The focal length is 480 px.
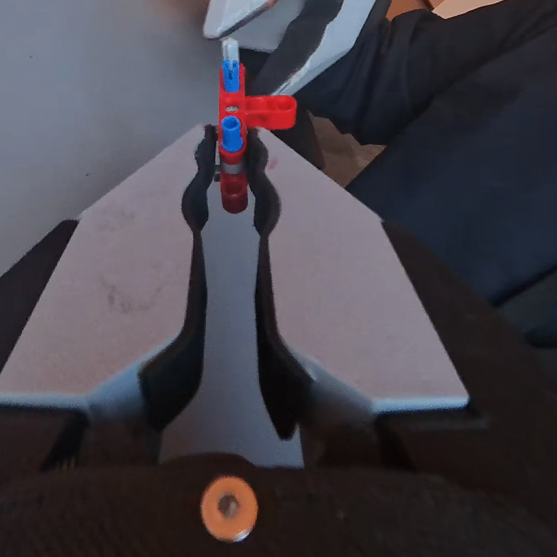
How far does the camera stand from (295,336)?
0.076 metres

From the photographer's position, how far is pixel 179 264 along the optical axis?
8.5cm

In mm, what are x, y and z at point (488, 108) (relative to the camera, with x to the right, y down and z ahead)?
(135, -113, 305)

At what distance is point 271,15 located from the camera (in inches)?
7.33

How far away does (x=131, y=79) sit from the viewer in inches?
8.75

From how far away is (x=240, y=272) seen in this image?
222 mm

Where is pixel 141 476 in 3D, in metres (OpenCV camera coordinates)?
(-0.015, 0.020, 0.057)

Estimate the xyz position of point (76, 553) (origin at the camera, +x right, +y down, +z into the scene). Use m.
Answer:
(-0.020, 0.026, 0.052)

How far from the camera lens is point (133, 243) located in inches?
3.47

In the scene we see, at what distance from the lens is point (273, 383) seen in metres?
0.082

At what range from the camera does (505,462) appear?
6.6 cm

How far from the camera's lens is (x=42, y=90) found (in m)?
0.180
